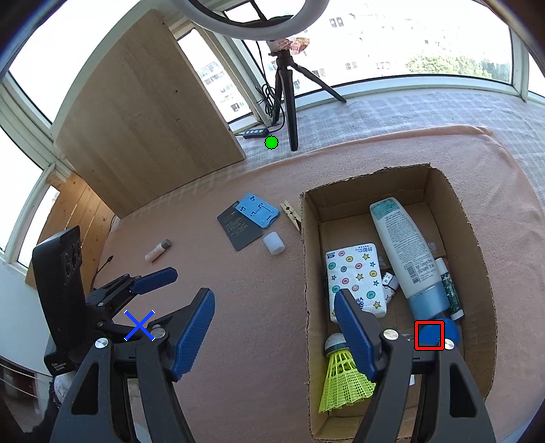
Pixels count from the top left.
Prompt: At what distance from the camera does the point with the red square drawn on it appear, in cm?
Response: Roughly 14.3 centimeters.

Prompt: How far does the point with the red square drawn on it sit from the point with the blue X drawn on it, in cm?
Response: Roughly 47.8 centimeters.

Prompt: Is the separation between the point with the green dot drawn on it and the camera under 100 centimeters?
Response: Yep.

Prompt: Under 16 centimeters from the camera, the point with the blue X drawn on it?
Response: Nope.

